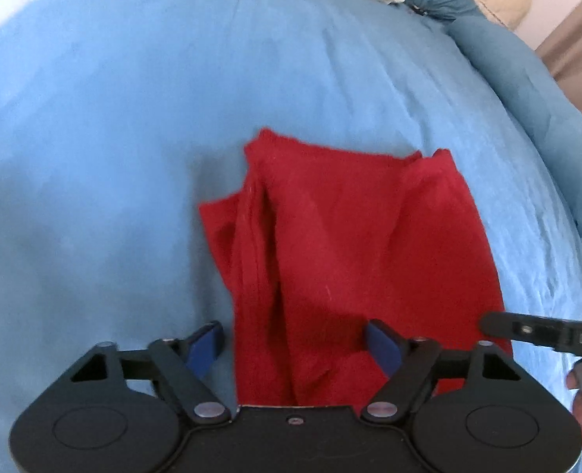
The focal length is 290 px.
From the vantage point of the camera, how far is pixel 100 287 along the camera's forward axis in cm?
13.4

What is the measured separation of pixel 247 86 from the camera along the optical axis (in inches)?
9.64

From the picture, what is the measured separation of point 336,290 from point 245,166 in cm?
10.8

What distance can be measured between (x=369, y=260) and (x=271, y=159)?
0.094m

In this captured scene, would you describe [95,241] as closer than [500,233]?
Yes

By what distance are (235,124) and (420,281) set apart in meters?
0.181

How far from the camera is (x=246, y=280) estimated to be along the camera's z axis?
0.484ft

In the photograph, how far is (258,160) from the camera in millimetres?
192

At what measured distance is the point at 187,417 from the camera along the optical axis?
56mm

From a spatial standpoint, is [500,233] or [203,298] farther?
[500,233]

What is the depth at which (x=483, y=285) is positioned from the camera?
7.10 inches

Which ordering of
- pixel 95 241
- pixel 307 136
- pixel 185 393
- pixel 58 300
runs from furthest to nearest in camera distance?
pixel 307 136, pixel 95 241, pixel 58 300, pixel 185 393

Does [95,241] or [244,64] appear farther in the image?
[244,64]

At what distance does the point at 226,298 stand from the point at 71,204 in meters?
0.118

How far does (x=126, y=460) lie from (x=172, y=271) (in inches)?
4.87

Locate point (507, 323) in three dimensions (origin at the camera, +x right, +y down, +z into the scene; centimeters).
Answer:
(15.0, 5.7, 15.3)

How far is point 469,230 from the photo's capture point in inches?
7.85

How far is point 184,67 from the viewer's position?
0.233 metres

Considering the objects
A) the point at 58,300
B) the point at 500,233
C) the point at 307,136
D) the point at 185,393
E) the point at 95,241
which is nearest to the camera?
the point at 185,393

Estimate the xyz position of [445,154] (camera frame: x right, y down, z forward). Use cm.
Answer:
(15.0, -8.3, 24.8)

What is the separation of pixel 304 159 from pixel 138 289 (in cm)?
14.1

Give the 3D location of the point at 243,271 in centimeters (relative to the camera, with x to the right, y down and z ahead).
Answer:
(-2.5, 1.8, 15.0)

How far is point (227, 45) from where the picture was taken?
272 millimetres
